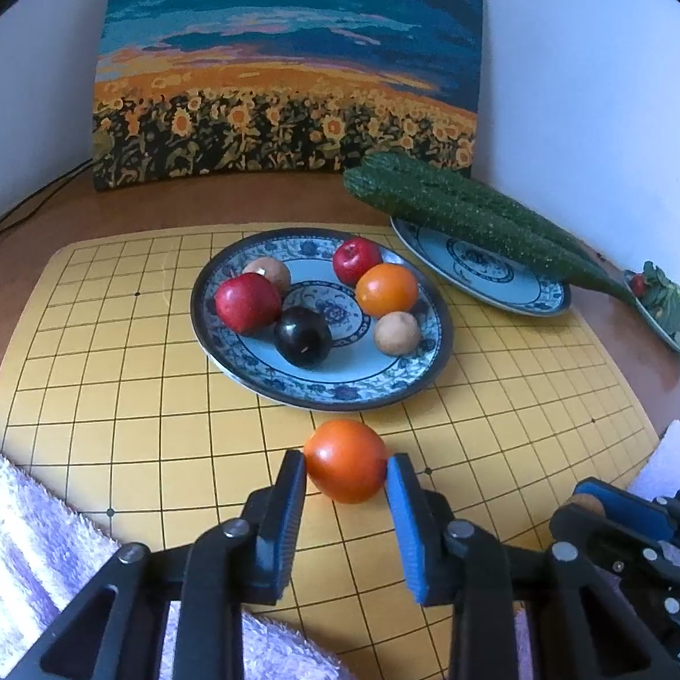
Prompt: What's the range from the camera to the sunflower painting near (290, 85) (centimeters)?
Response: 28.7 centimeters

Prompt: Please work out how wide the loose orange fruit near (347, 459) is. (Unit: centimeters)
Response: 3.3 centimeters

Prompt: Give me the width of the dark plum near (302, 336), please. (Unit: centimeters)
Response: 2.8 centimeters

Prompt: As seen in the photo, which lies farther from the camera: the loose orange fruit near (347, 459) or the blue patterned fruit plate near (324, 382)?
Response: the blue patterned fruit plate

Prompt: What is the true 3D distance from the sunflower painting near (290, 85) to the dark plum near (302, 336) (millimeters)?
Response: 329 millimeters

